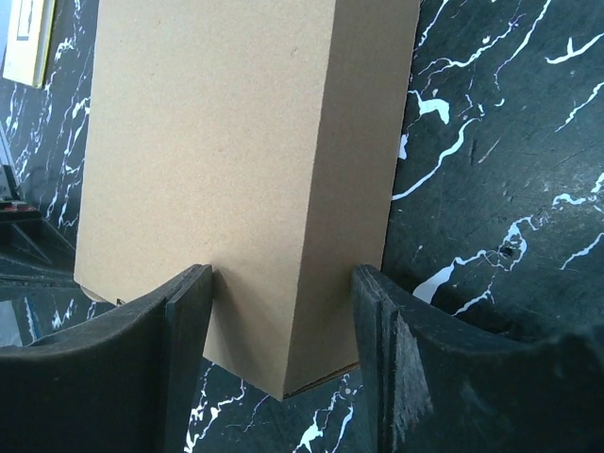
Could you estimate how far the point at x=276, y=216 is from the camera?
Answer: 0.13 m.
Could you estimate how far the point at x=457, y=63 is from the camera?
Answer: 0.15 m.
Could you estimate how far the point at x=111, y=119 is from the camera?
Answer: 0.21 m.
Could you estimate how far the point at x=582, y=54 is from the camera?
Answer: 0.13 m.
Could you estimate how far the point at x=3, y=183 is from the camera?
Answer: 0.56 m.
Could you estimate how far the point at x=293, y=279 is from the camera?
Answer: 0.13 m.
